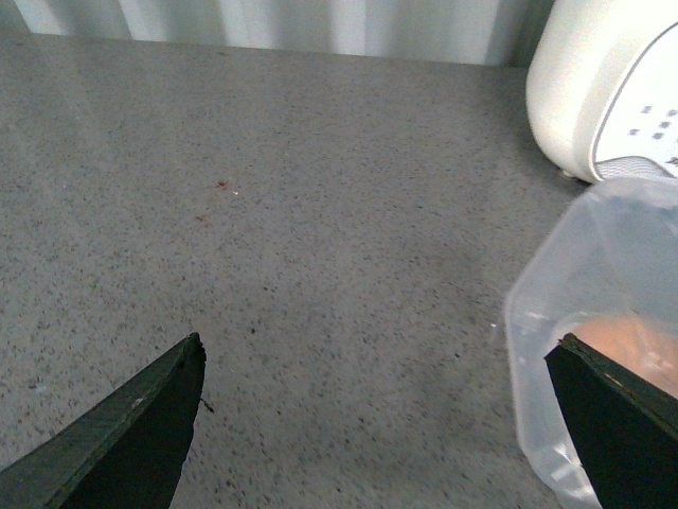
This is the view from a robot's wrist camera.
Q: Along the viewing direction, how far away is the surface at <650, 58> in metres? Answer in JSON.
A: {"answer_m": 0.257}
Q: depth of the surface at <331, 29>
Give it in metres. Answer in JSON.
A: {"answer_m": 0.537}
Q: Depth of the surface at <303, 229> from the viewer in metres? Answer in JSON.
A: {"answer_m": 0.326}
